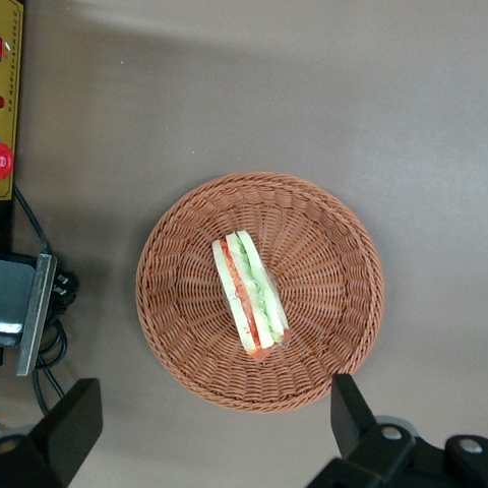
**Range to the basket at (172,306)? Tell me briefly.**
That's 50.5 centimetres.

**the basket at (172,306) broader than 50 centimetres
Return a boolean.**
False

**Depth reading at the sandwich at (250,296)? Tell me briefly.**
Its depth is about 42.2 centimetres.

